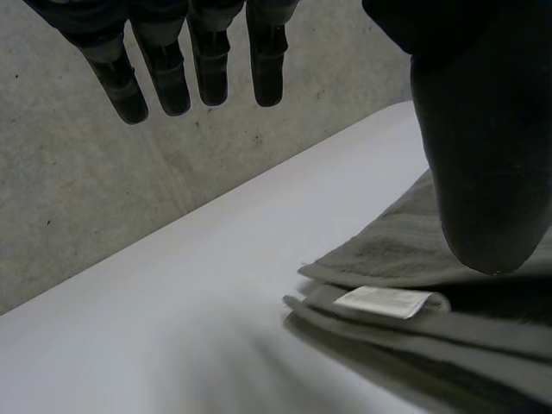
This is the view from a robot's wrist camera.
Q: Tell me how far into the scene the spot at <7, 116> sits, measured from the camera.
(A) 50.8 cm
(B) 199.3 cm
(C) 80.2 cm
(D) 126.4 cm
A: A
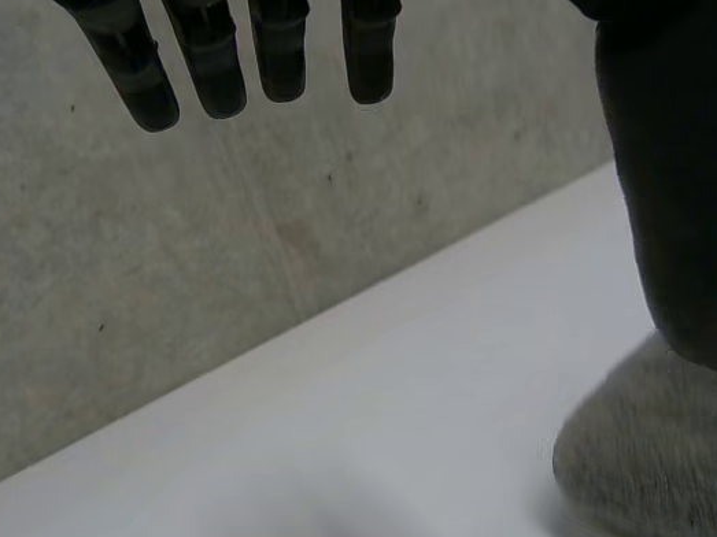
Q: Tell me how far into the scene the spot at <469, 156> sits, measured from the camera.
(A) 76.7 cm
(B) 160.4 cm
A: A
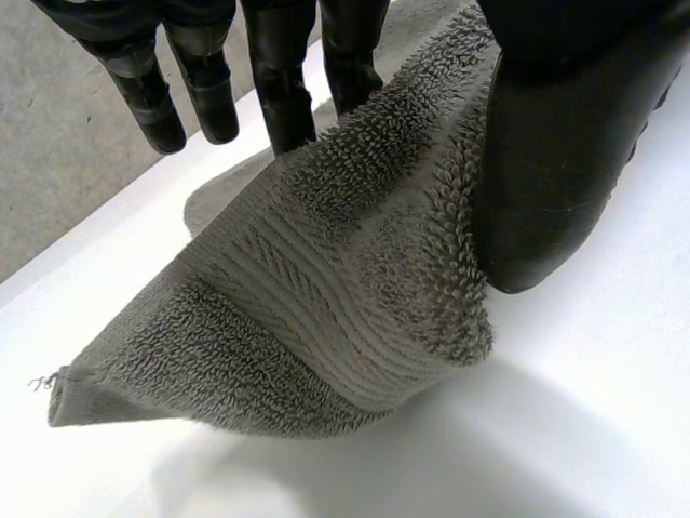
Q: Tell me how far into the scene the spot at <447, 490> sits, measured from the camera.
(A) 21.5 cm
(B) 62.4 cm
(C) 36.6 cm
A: A
